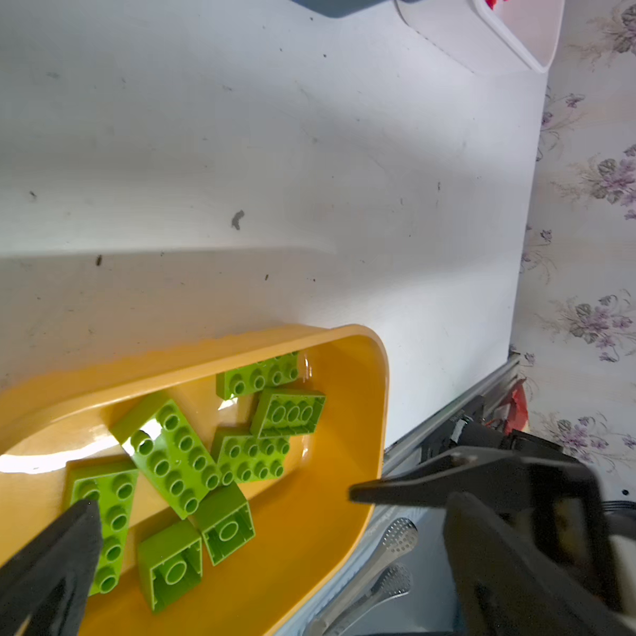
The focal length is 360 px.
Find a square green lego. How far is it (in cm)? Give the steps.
Pixel: (171, 550)
Edge pixels: (154, 535), (186, 591)
Span in the image = sqrt((186 - 154)**2 + (591 - 535)**2) = 64 px
Physical span ~ 3.6 cm
Depth = focal length * physical span / span in the image = 360 * 3.6 / 64 = 20.2 cm
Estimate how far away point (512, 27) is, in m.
0.391
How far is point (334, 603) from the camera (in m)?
0.361
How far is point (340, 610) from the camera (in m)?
0.364
